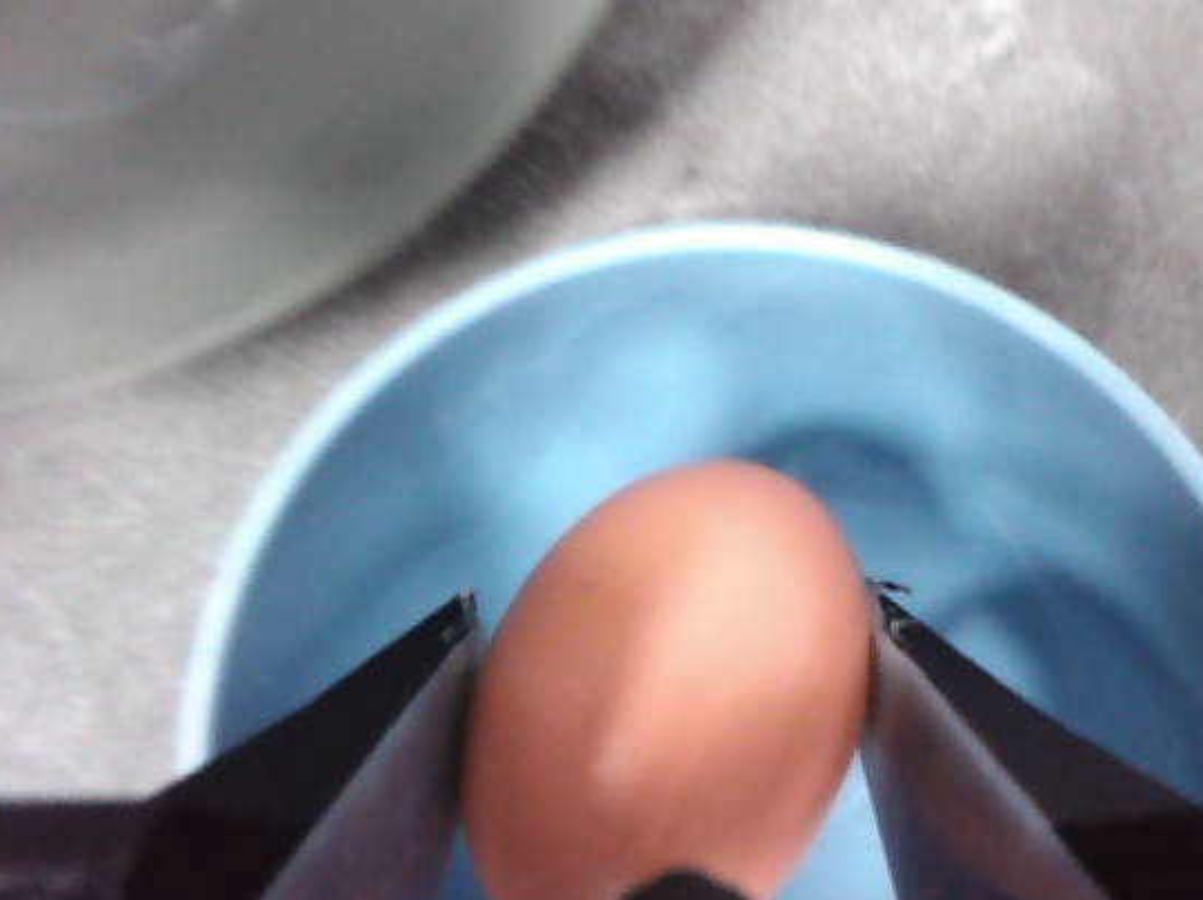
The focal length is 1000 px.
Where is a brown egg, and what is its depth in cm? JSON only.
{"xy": [674, 692], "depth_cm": 9.9}
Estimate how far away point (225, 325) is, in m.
0.14
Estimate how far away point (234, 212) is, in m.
0.13
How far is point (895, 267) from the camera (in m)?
0.11
